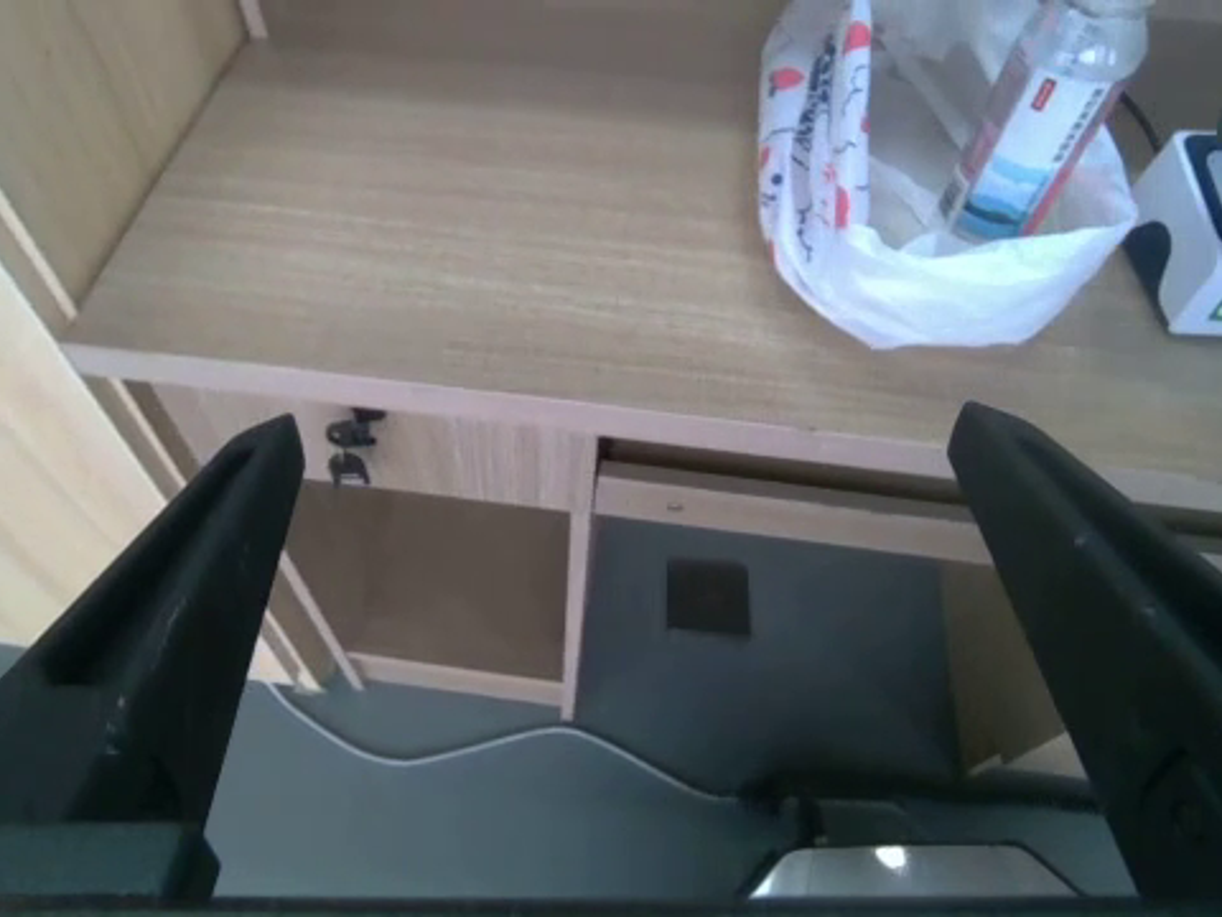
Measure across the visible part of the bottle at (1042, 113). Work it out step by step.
Actual span ≈ 5.4 cm
Endpoints: (995, 84), (1088, 142)
Apparent span = √((1088 - 995)² + (142 - 84)²) = 110 px
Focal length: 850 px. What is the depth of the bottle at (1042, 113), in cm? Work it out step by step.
Distance = focal length × actual span / apparent span = 850 × 5.4 / 110 = 41.7 cm
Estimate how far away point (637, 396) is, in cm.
46.7
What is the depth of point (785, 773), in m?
1.048
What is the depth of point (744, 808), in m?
1.027
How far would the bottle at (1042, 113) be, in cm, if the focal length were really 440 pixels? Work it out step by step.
Distance = focal length × actual span / apparent span = 440 × 5.4 / 110 = 21.6 cm
